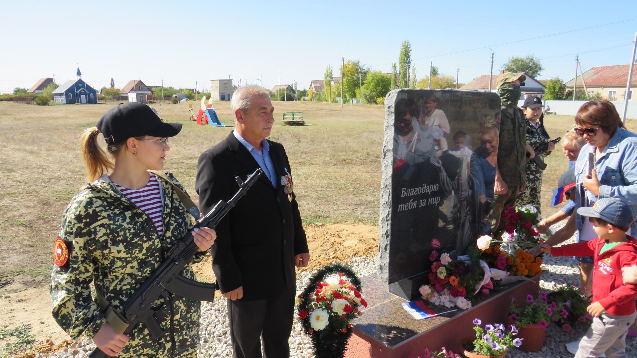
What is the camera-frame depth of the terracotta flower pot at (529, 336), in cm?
361.5
